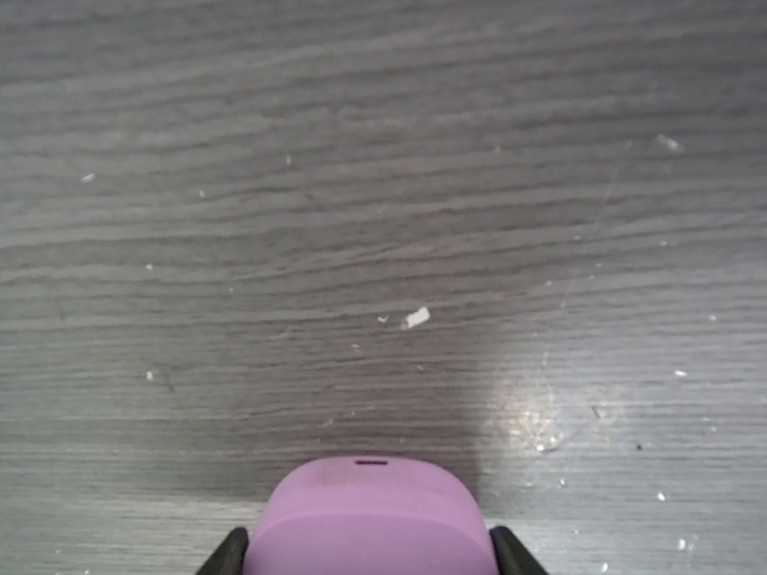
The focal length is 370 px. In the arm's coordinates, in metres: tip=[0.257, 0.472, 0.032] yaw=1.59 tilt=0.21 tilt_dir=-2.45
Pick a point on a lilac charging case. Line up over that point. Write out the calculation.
Lilac charging case: pixel (369, 561)
Where the gripper would land: (369, 546)
Gap right in the image ≈ 0.002 m
Gap up in the image ≈ 0.011 m, ignoring height (the point only appears below the landing spot because of the viewpoint)
Image right, in the arm's axes = (cos(yaw), sin(yaw)) = (cos(1.59), sin(1.59)) = (-0.019, 1.000)
Image up, in the arm's axes = (-sin(yaw), cos(yaw)) = (-1.000, -0.019)
Move = gap right · image right + gap up · image up = 0.002 · (-0.019, 1.000) + 0.011 · (-1.000, -0.019) = (-0.011, 0.002) m
Goal = tip + move = (0.257, 0.472) + (-0.011, 0.002) = (0.246, 0.474) m
Distance to move = √((-0.011)² + 0.002²) = 0.011 m
Already lined up (within 0.02 m)? 0.011 < 0.02, so yes
